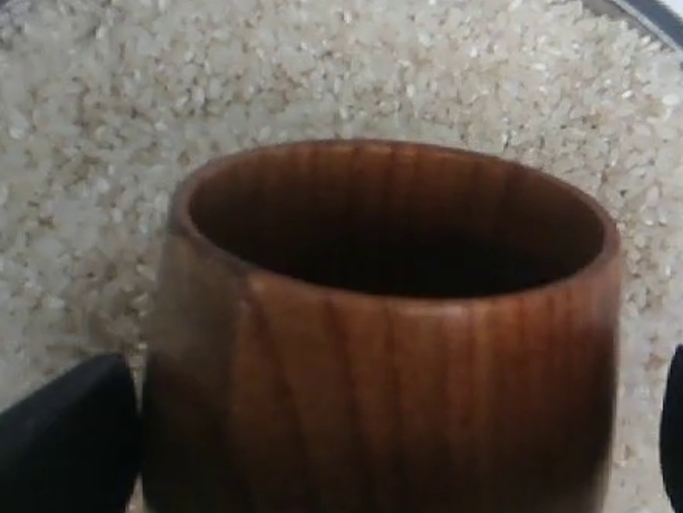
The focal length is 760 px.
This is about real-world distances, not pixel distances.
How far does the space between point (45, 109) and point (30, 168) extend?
1.5cm

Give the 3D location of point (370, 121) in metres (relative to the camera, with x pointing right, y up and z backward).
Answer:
(0.007, 0.032, -0.182)

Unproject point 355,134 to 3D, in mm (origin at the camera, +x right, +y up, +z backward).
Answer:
(3, 29, -181)

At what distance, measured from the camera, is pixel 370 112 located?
0.599 feet

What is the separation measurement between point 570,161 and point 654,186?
21 mm

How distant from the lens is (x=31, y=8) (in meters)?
0.180

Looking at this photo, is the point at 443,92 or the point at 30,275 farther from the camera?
the point at 443,92

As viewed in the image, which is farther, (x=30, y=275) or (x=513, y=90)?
(x=513, y=90)

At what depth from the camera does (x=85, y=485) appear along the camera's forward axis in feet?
0.328

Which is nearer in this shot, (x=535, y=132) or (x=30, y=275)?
(x=30, y=275)

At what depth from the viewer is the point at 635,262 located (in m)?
0.172

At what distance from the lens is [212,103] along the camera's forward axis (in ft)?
0.585

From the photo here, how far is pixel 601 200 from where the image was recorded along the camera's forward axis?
0.181m

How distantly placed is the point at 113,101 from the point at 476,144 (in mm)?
85

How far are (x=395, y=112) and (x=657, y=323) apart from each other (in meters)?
0.078

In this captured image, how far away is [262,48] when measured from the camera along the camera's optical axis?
0.182 metres

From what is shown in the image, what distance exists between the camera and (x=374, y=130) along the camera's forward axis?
0.596 feet

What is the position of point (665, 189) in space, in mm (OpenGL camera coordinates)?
(77, 16, -178)

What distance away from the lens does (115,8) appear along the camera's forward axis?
0.182 m

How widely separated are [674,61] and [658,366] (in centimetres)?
7.7
